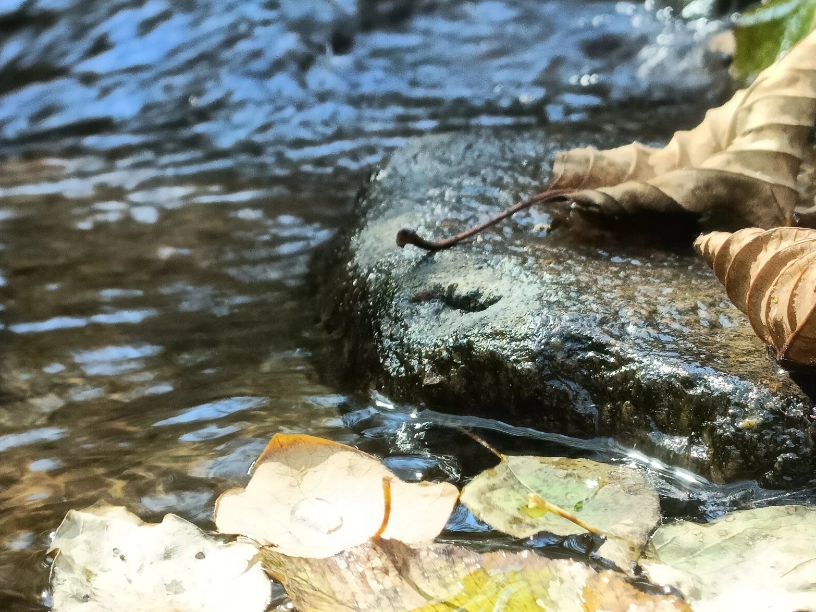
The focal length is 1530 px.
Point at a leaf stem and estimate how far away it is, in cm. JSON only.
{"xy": [480, 225], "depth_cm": 39.6}
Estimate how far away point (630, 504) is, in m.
0.321
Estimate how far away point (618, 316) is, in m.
0.354
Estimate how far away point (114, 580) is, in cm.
30.7
